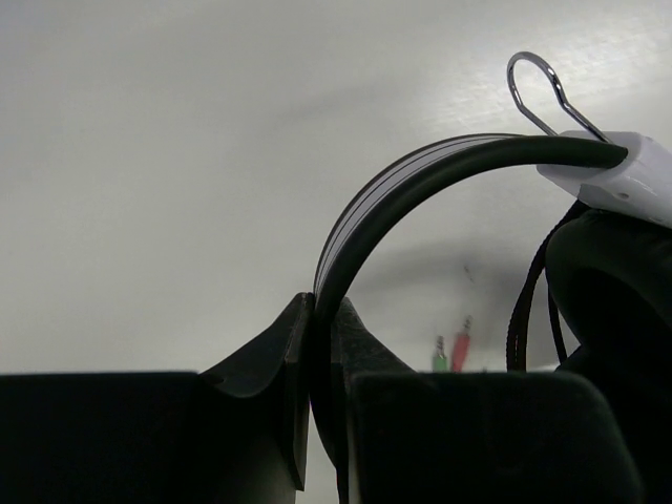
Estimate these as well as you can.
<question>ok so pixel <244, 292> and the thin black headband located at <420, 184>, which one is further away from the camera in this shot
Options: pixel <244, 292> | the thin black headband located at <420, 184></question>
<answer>pixel <244, 292></answer>
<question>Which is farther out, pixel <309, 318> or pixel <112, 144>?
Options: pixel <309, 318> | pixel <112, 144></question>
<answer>pixel <112, 144></answer>
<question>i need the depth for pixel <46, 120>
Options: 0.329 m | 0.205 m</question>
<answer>0.329 m</answer>
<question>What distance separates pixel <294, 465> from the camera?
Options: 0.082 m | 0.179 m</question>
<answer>0.082 m</answer>
